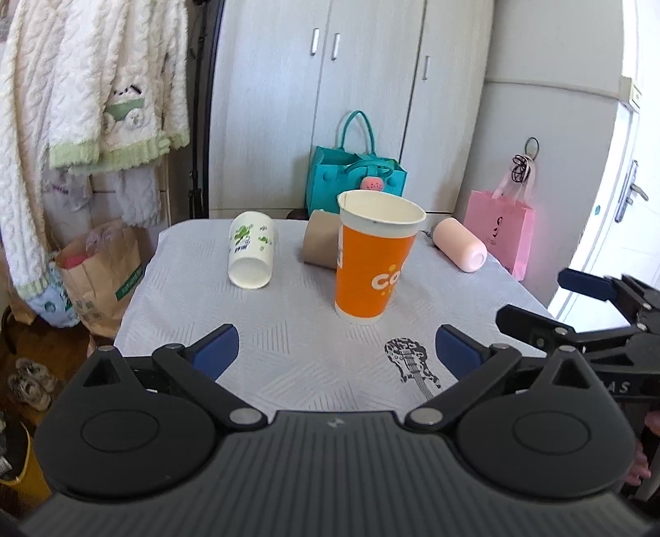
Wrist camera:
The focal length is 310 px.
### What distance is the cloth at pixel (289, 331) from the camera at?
Approximately 310 millimeters.

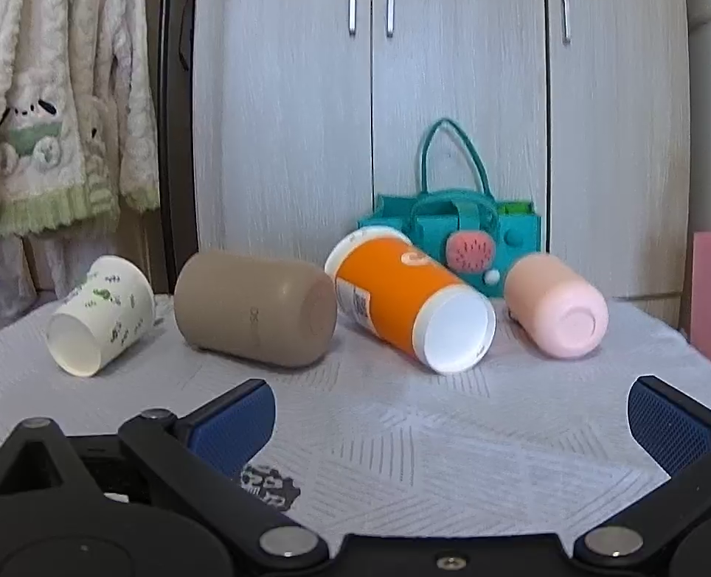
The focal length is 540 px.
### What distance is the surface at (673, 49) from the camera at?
Approximately 951 millimeters.

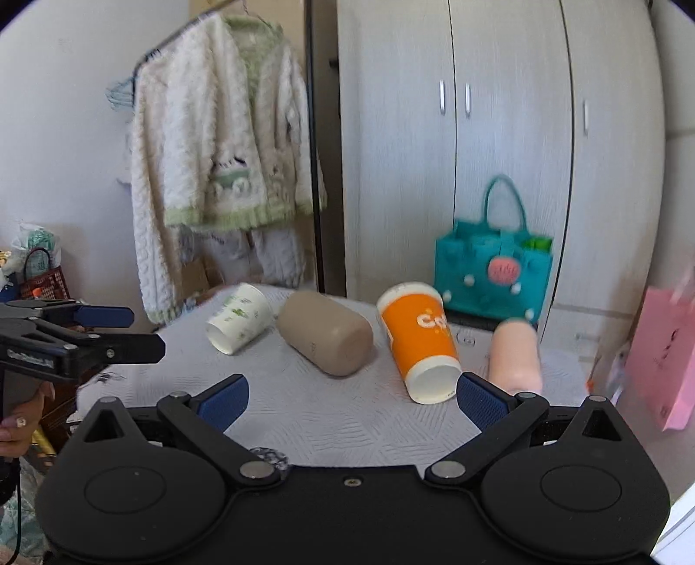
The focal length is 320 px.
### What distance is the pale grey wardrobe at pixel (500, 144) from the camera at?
Approximately 749 millimeters.

